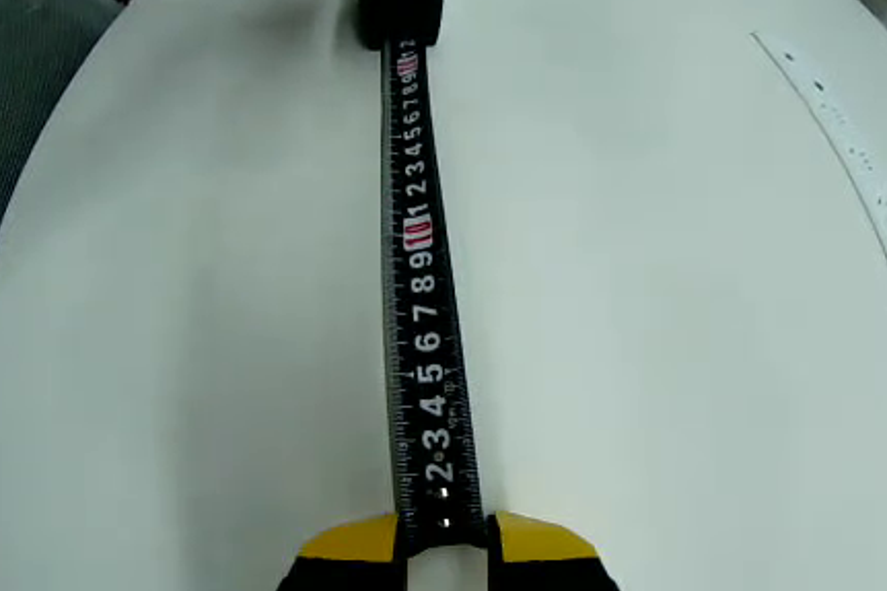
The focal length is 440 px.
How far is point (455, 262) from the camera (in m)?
0.16
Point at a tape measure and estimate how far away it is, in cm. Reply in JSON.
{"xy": [435, 470], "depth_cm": 11.5}
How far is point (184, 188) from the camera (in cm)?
17.0
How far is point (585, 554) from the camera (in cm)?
8.0
